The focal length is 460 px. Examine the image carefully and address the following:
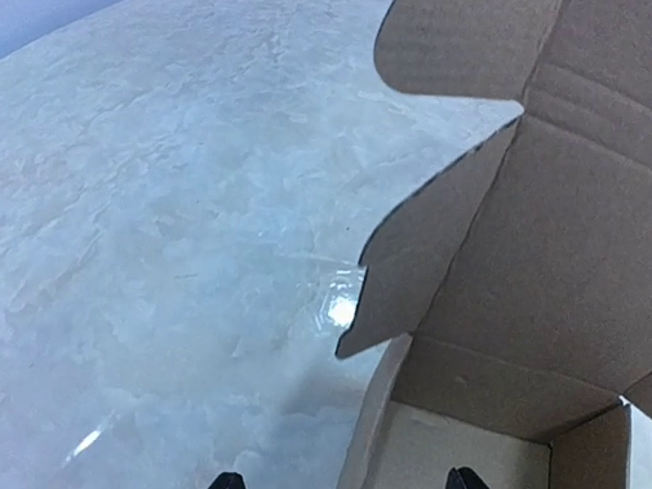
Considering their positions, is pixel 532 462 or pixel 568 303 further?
pixel 532 462

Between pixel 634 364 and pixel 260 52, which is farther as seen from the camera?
pixel 260 52

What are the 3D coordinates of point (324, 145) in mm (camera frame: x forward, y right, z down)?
(339, -1, -75)

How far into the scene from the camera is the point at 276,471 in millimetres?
190

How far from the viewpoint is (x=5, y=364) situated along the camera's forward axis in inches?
7.80

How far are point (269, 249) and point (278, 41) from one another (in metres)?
0.274

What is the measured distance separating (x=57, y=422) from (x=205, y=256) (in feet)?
0.413

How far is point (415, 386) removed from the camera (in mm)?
199

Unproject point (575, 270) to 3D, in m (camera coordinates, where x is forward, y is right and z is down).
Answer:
(0.121, 0.074, 0.007)

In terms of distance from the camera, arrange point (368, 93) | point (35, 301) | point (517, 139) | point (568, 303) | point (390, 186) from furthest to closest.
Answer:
point (368, 93), point (390, 186), point (35, 301), point (568, 303), point (517, 139)

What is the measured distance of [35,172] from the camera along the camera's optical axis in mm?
288

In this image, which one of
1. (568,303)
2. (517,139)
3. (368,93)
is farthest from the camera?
(368,93)

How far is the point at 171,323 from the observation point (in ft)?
0.756

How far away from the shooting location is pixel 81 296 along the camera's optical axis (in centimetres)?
23.3

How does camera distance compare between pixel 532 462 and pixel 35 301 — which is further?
pixel 35 301

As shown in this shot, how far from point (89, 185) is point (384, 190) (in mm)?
206

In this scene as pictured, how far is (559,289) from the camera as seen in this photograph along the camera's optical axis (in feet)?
0.422

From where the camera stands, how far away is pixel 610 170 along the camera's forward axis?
0.097 meters

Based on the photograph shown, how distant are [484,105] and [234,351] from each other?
0.339m

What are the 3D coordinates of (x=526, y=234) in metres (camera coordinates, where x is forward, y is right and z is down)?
(0.119, 0.056, -0.003)

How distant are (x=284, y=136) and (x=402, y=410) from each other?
21.9 centimetres

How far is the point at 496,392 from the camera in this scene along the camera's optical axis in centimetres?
18.2

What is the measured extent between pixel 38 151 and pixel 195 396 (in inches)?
9.33
